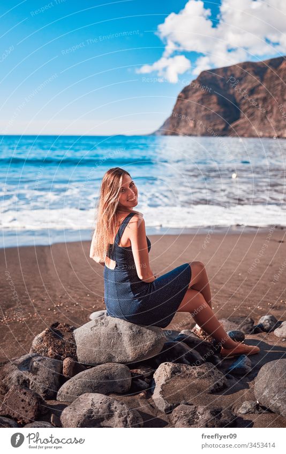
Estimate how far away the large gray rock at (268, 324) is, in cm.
525.8
